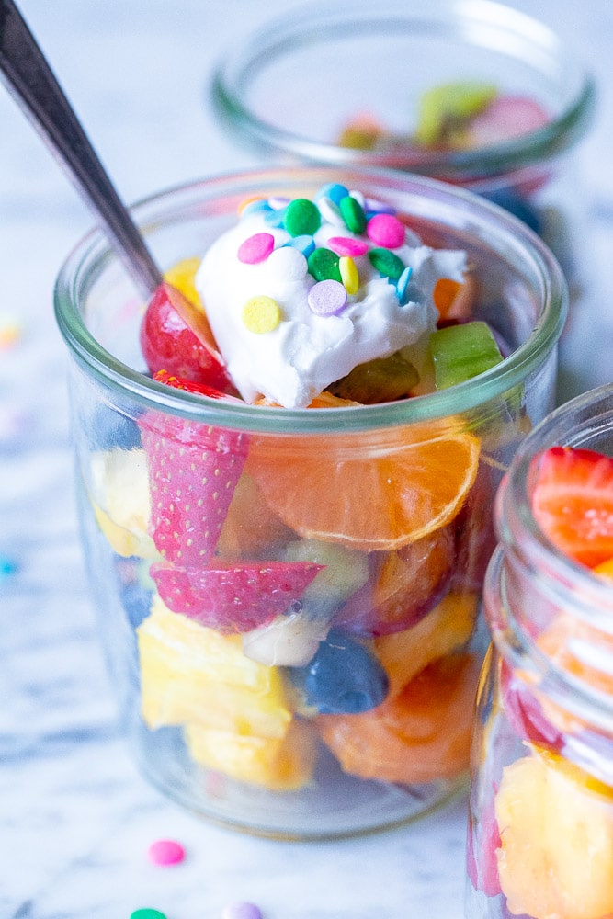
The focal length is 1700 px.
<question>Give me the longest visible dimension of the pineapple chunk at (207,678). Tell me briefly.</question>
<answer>I'd say 3.2 cm.</answer>
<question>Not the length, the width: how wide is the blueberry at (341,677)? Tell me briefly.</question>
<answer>Close to 1.8 cm.</answer>
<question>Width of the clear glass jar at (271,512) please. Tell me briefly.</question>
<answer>It's about 7.5 cm across.</answer>
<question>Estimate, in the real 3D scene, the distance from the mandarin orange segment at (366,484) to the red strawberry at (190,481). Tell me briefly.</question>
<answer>About 3.0 cm.</answer>
